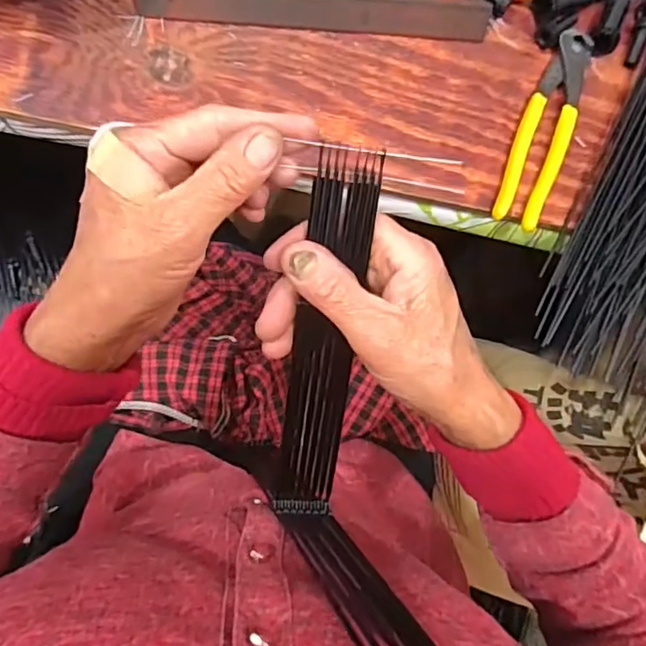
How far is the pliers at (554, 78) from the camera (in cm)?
44.4
